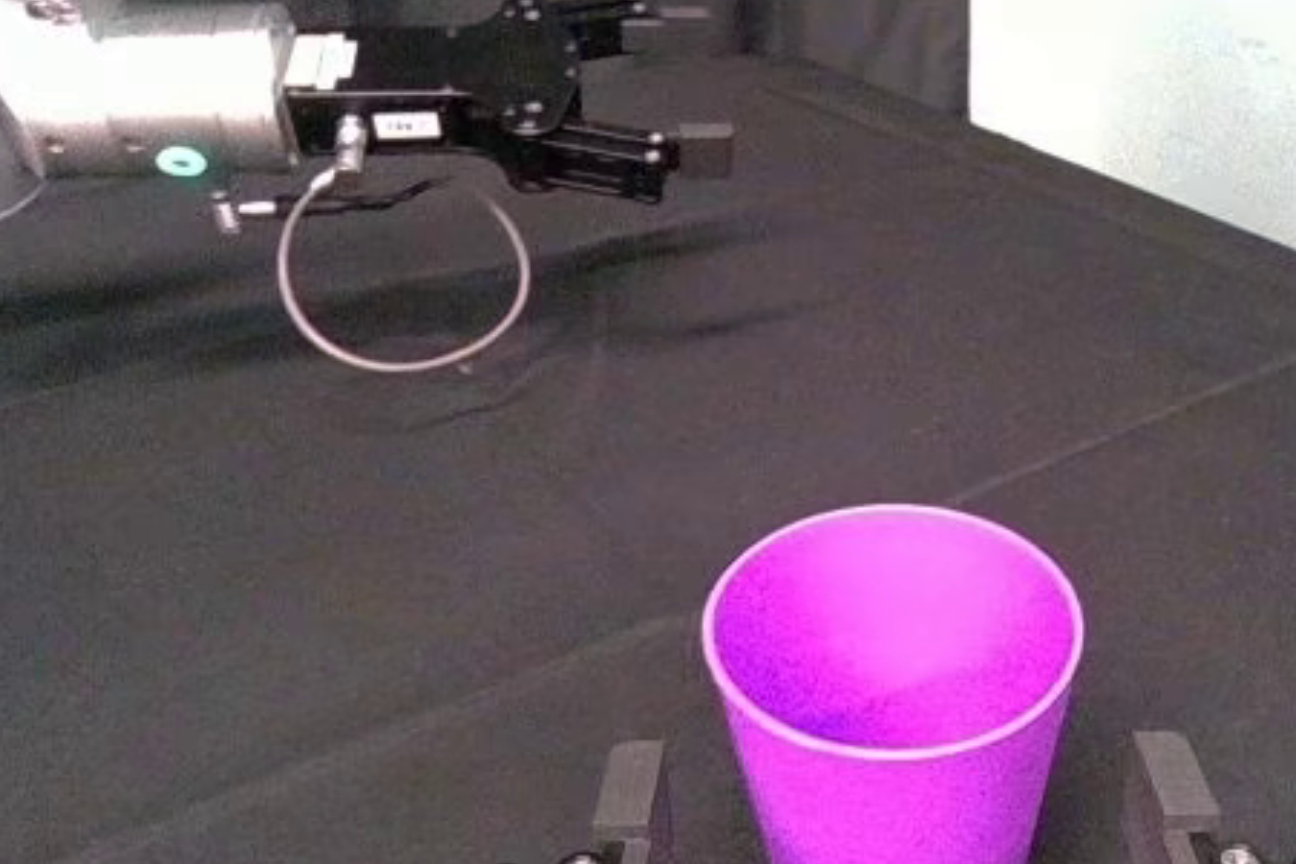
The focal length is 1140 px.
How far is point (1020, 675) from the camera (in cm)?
21.6
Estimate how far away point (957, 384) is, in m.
0.429
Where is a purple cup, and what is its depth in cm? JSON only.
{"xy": [891, 649], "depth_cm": 23.1}
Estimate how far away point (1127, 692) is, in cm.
28.6
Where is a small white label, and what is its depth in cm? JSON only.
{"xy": [393, 125], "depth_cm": 38.8}
